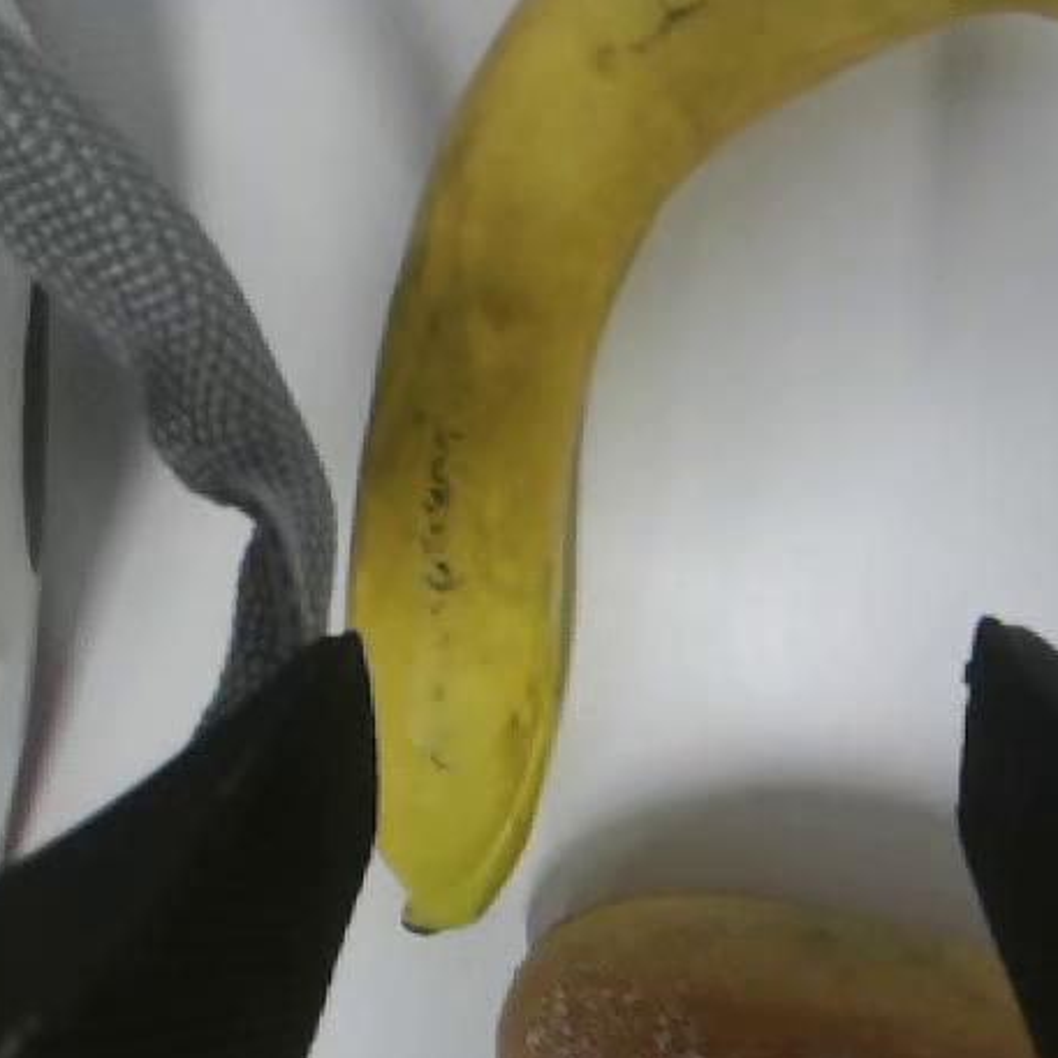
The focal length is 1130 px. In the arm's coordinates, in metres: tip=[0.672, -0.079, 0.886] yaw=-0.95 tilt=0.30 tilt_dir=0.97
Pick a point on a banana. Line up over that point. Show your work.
Banana: pixel (512, 399)
Going straight down, the gripper lands at: (707, 542)
Offset right in the image ~ -0.027 m
Offset up in the image ~ 0.029 m
Image right, in the arm's axes = (cos(yaw), sin(yaw)) = (cos(-0.95), sin(-0.95)) = (0.582, -0.813)
Image up, in the arm's axes = (-sin(yaw), cos(yaw)) = (0.813, 0.582)
Move = offset right * image right + offset up * image up = -0.027 * (0.582, -0.813) + 0.029 * (0.813, 0.582) = (0.008, 0.039) m
Goal = tip + move = (0.672, -0.079) + (0.008, 0.039) = (0.680, -0.040) m
Distance to move = sqrt(0.008**2 + 0.039**2) = 0.040 m
Lined up before the move (within 0.02 m)? 0.040 >= 0.02, so no
